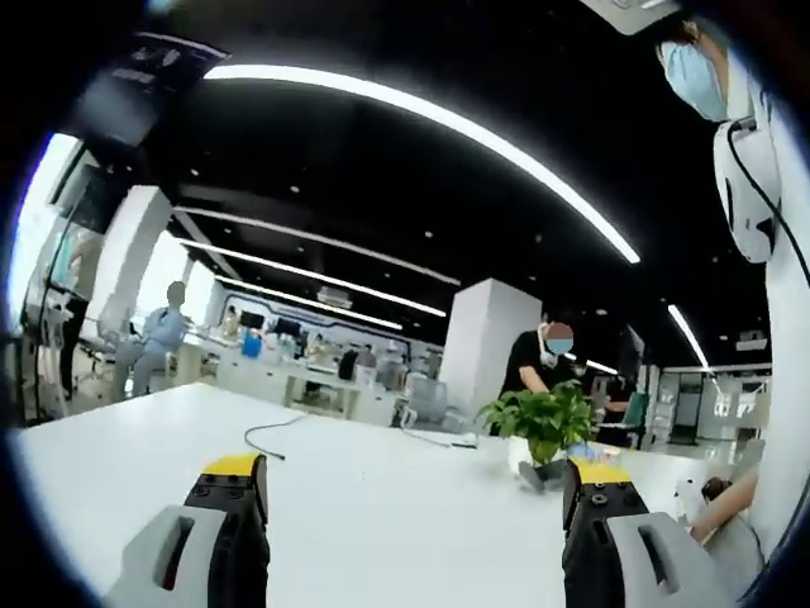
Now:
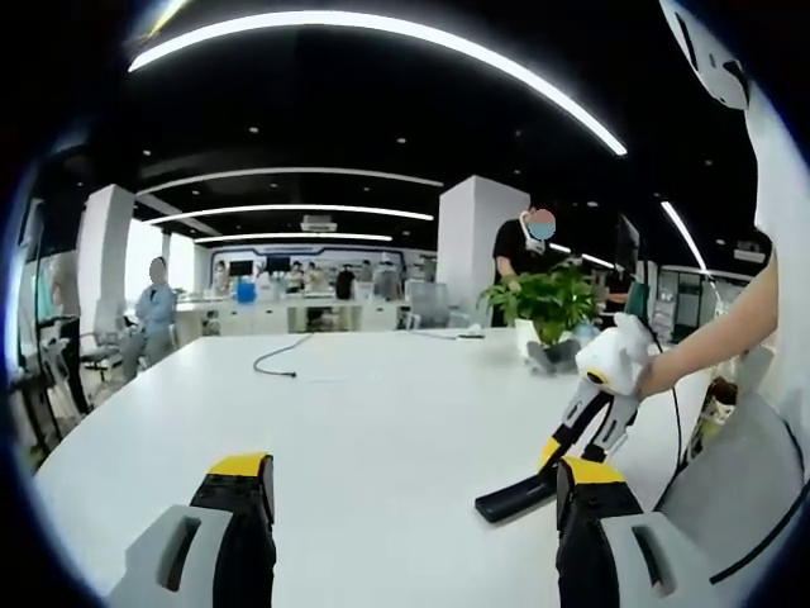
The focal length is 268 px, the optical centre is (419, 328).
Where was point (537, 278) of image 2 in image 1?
[538, 397]
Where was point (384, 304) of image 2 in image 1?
[383, 394]
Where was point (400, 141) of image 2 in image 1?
[427, 234]
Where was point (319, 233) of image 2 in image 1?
[333, 307]
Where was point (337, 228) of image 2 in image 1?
[351, 306]
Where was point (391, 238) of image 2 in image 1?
[402, 327]
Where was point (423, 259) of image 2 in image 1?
[429, 352]
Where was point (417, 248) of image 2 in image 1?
[425, 341]
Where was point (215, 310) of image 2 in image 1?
[217, 354]
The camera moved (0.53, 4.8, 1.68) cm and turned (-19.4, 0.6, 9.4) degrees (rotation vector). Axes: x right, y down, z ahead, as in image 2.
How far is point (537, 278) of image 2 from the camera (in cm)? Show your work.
In image 1: (538, 397)
Lens distortion: too large to triangulate
Estimated depth ≈ 78.2 cm
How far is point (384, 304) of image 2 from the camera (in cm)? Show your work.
In image 1: (383, 394)
Lens distortion: small
Without the rotation = (383, 394) rotated by (19.4, -0.6, -9.4) degrees = (385, 307)
Disparity in y = 307 − 304 = 3 px, too small to triangulate
Estimated depth ≈ 290.5 cm
